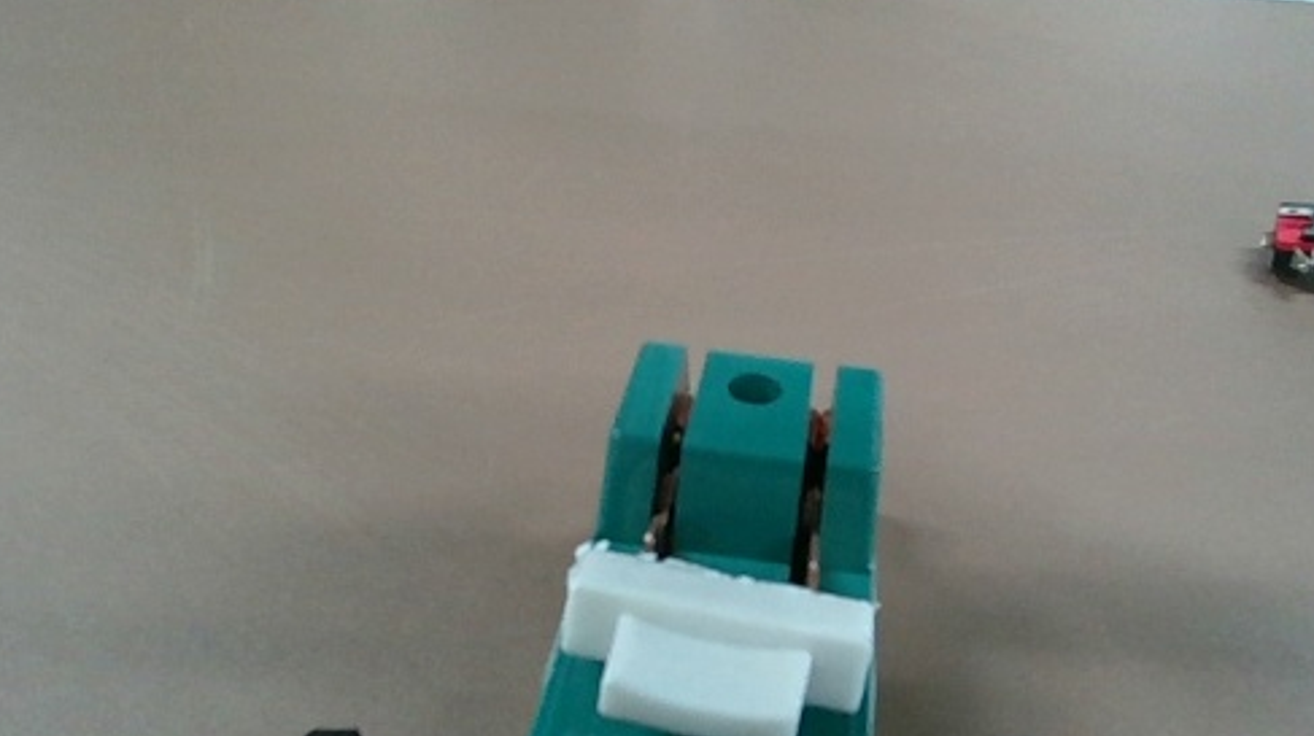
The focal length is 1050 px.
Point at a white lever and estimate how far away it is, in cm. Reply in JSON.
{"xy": [716, 659], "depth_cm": 12.2}
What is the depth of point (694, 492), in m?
0.156
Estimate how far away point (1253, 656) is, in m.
0.192
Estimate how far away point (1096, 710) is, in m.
0.180
